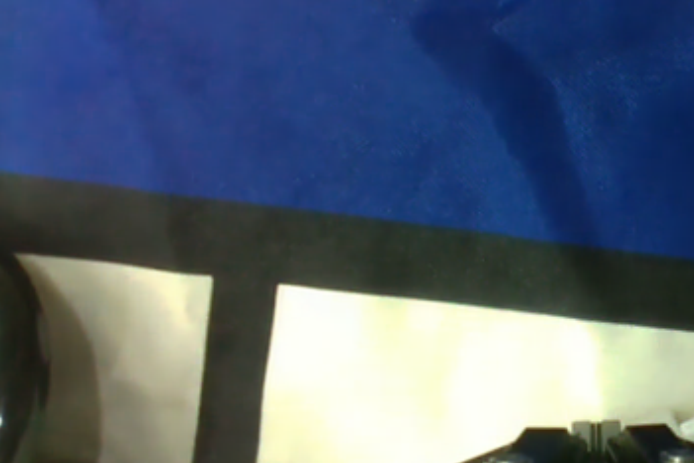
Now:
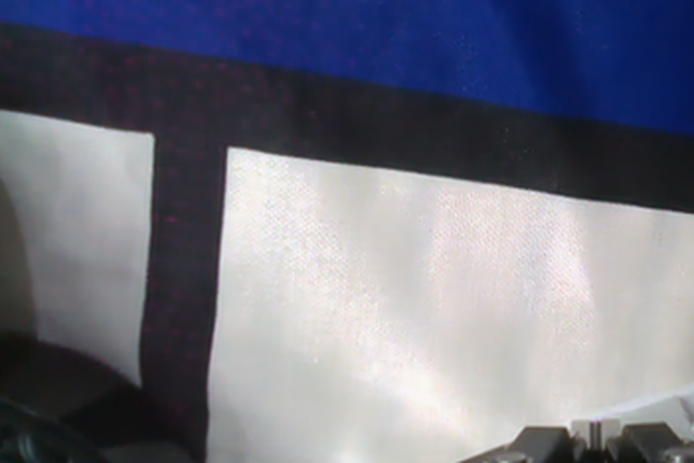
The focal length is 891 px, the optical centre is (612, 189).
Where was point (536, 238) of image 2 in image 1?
[554, 359]
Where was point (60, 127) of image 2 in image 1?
[130, 273]
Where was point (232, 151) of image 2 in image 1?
[281, 288]
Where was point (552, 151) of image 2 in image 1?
[565, 278]
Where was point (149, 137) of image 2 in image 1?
[208, 279]
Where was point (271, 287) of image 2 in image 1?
[311, 414]
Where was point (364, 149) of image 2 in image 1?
[397, 282]
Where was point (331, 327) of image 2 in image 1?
[364, 450]
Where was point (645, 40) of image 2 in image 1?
[645, 177]
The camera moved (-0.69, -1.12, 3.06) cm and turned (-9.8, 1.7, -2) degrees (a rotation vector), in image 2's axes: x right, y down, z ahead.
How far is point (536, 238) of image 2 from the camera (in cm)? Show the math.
Same point in image 1: (554, 359)
Lens distortion: small
With the camera's turn undone = (554, 359) rotated by (9.8, -1.7, 2) degrees = (525, 202)
Parallax in y = 202 − 238 = -36 px
Pixels from centre = 202 − 189 = 13 px
Depth = (focal length × move down − pixels from centre × move ahead) / parallax = (891 × (-1.12) − 13 × 3.06) / (-36) = (-997.92 − 39.78) / (-36) = -1037.7 / (-36) = 28.8 cm
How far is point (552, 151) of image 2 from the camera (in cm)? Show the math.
Same point in image 1: (565, 278)
Lens distortion: small
With the camera's turn undone = (565, 278) rotated by (9.8, -1.7, 2) degrees = (538, 123)
Parallax in y = 123 − 151 = -28 px
Pixels from centre = 123 − 189 = -66 px
Depth = (focal length × move down − pixels from centre × move ahead) / parallax = (891 × (-1.12) − (-66) × 3.06) / (-28) = (-997.92 − (-201.96)) / (-28) = -795.96 / (-28) = 28.4 cm
